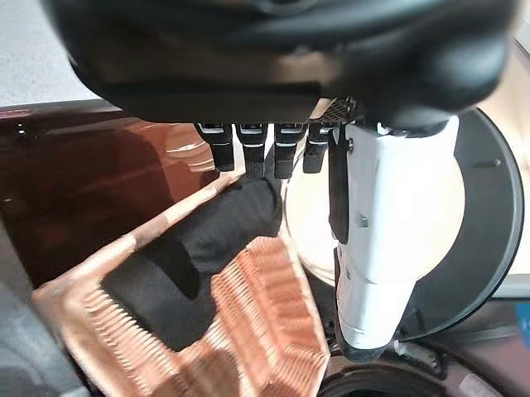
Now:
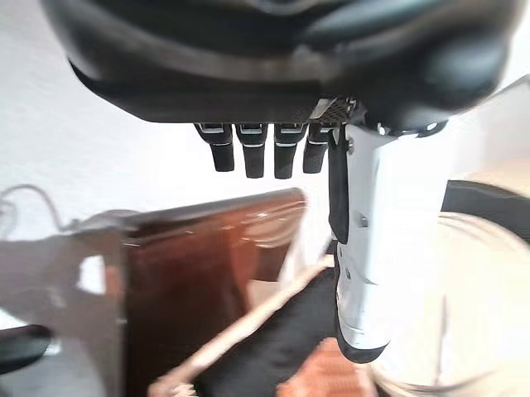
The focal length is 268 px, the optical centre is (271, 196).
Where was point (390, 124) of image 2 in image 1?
on the gripper
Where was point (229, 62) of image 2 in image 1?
on the gripper
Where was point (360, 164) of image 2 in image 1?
on the gripper
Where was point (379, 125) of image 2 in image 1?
on the gripper
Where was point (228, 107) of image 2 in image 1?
on the gripper
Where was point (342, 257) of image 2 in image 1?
on the gripper
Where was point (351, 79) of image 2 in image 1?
on the gripper
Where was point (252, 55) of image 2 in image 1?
on the gripper
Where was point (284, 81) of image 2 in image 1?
on the gripper
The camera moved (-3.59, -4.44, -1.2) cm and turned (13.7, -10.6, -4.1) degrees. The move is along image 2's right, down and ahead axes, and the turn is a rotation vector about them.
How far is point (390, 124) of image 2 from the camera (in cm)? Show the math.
Same point in image 1: it moves with the camera, so can't triangulate
Estimated depth ~ 6.4 cm
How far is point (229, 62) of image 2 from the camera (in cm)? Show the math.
Same point in image 1: it moves with the camera, so can't triangulate
Estimated depth ~ 5.2 cm
